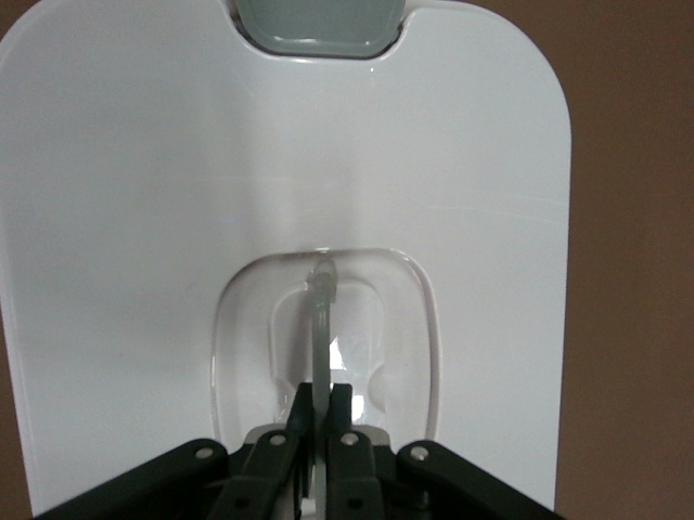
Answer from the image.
The range from the camera to the grey clip at [316, 25] is 164 millimetres.
The range from the camera to pixel [598, 463] is 407 millimetres.
The range from the camera to pixel [37, 306] is 161 millimetres.
